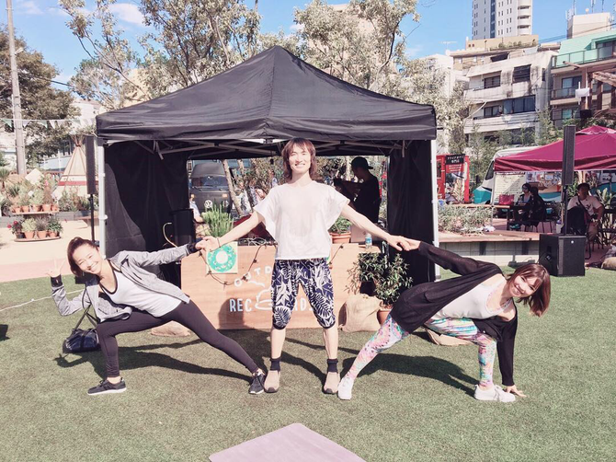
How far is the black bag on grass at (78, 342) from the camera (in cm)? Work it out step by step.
Edge pixels: (62, 346), (99, 344)
Physical span ≈ 35.7 cm
Span in pixels = √((99 - 62)² + (346 - 344)²) = 37 px
Focal length ≈ 530 px
Depth = focal length · physical span / span in pixels = 530 · 35.7 / 37 = 511.4 cm
